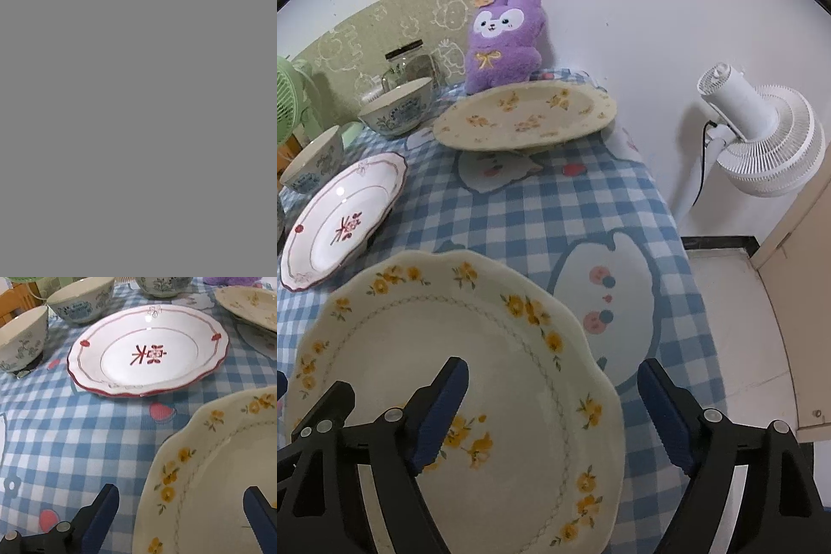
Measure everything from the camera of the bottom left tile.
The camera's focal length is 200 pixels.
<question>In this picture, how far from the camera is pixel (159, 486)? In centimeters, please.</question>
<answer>Looks like 11.1 centimeters.</answer>
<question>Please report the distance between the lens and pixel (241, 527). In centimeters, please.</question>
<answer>Around 10.9 centimeters.</answer>
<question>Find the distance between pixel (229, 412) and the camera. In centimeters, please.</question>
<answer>That's 13.4 centimeters.</answer>
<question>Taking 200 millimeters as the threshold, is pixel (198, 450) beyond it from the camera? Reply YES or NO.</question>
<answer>NO</answer>
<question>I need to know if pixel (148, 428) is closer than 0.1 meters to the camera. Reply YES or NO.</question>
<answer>NO</answer>
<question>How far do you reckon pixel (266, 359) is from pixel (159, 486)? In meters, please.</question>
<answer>0.204 meters or so.</answer>
